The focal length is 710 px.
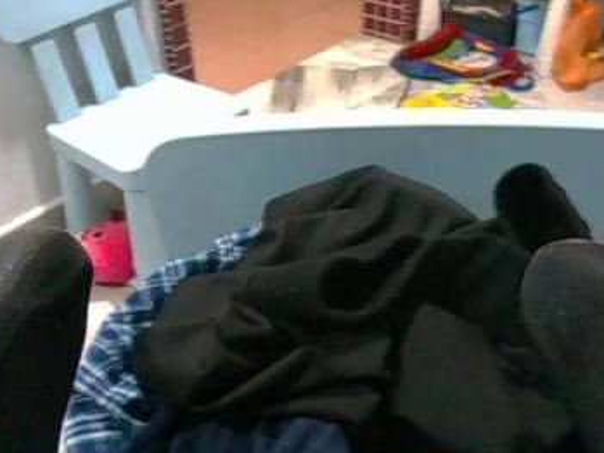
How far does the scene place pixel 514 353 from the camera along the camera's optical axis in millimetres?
329

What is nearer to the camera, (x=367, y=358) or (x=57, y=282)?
(x=57, y=282)

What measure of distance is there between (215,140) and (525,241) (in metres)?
0.228

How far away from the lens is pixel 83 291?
0.310 ft

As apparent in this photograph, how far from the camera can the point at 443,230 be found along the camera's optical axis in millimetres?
430

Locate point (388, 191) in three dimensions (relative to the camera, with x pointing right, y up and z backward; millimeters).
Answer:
(54, 23, -451)

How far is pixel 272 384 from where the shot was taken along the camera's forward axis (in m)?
0.305

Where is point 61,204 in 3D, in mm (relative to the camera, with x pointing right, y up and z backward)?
(-490, 45, -1418)

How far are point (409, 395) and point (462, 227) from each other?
15.3 cm

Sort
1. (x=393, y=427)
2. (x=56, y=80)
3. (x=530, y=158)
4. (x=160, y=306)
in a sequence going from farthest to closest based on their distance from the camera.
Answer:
1. (x=56, y=80)
2. (x=530, y=158)
3. (x=160, y=306)
4. (x=393, y=427)

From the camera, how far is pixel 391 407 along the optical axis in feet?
1.013

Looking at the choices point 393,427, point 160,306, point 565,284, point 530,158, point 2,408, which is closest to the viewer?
point 2,408

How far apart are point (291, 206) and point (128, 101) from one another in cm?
96.5

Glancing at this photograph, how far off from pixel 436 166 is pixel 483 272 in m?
0.166

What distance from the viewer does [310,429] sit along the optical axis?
29.6 cm

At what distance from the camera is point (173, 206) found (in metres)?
0.532

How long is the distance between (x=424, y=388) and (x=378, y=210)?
6.08 inches

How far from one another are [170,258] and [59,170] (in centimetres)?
86.9

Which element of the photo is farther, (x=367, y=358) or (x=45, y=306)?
(x=367, y=358)

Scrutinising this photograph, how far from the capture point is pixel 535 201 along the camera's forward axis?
0.393 m

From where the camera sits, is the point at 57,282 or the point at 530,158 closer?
the point at 57,282

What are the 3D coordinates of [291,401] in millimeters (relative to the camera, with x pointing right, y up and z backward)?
(-5, -76, -307)

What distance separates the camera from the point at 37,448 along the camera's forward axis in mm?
79
